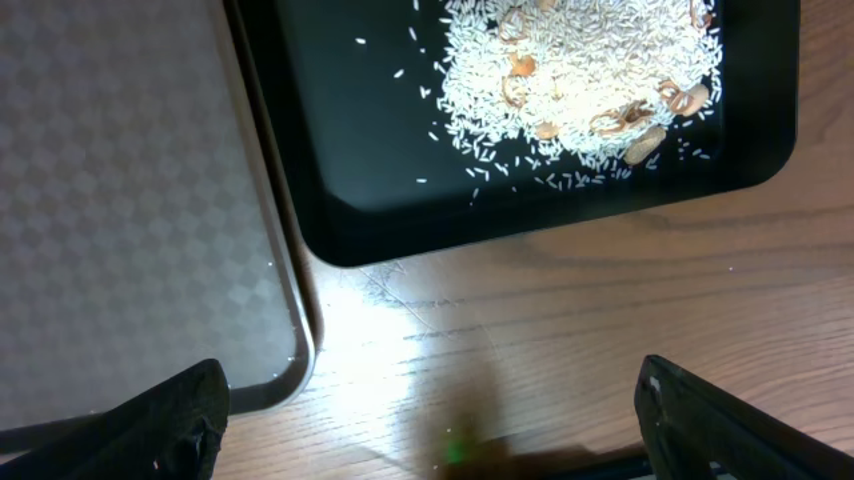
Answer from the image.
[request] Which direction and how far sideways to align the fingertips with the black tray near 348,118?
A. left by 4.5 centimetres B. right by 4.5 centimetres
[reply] A
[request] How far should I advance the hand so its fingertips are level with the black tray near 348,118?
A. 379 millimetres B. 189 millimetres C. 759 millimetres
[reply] B
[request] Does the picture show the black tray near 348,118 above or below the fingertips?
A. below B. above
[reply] B
